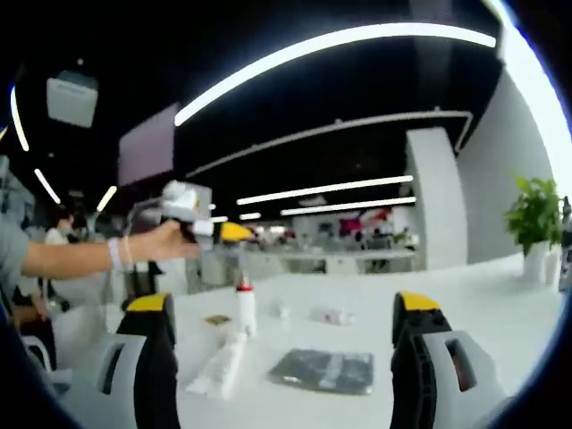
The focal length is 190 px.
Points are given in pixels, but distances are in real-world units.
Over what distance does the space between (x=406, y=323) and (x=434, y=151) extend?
315.0 cm

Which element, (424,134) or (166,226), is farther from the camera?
(424,134)

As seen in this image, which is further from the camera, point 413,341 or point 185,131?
point 185,131

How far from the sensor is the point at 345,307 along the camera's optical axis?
21.09 inches

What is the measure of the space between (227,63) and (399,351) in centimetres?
252.5

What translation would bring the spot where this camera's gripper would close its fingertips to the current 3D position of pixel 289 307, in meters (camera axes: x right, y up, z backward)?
(0.006, -0.258, -0.460)

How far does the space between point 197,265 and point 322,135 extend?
3.681 meters

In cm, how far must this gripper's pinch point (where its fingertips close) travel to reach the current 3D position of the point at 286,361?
24.6

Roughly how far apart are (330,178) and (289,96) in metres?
2.772

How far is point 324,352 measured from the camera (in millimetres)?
283

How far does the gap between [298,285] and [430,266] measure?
2.265 metres

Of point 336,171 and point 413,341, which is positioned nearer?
point 413,341

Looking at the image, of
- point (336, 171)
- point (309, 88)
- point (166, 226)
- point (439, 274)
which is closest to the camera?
point (166, 226)

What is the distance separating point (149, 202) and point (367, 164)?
159.85 inches

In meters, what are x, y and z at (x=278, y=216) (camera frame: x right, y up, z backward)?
(-0.185, -0.092, -6.325)

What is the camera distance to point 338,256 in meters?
2.502

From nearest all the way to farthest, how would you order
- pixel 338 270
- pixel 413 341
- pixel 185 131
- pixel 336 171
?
pixel 413 341, pixel 338 270, pixel 185 131, pixel 336 171

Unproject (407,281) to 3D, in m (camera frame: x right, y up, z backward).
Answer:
(0.583, -0.320, -0.715)

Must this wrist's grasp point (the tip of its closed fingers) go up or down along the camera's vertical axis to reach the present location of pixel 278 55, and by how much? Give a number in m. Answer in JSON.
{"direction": "up", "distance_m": 1.480}

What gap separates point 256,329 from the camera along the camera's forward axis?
0.408 meters

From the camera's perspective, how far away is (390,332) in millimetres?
316

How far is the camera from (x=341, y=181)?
4783mm

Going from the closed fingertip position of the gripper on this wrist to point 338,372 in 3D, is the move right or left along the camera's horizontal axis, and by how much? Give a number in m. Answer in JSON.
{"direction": "right", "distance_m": 0.074}

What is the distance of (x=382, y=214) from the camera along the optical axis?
4.907m

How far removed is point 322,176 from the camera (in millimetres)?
4573

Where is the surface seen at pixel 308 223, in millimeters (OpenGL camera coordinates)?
(757, -303, -5781)

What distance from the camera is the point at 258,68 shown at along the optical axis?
1.425 metres
